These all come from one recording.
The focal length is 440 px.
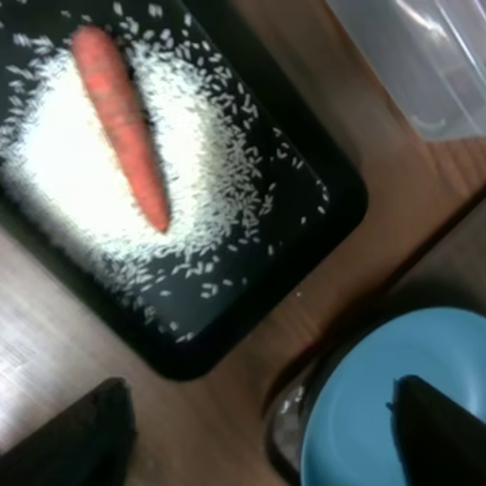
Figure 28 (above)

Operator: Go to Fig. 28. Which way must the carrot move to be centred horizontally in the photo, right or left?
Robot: Right.
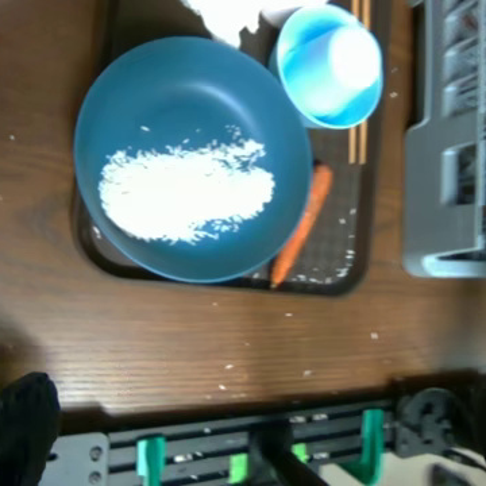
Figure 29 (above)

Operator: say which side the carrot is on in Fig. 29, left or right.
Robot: Right.
